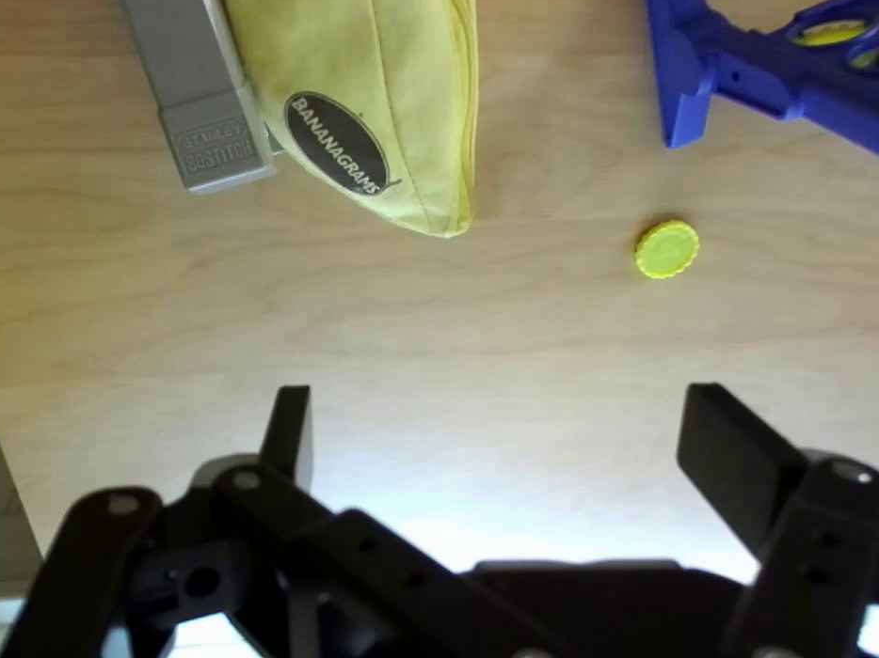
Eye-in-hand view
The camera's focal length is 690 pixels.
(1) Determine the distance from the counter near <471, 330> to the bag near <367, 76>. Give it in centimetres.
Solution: 16.8
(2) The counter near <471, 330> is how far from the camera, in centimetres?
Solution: 37.4
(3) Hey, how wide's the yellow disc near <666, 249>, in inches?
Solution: 1.3
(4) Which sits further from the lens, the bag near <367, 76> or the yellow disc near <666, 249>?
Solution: yellow disc
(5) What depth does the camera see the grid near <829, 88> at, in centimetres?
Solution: 21.5
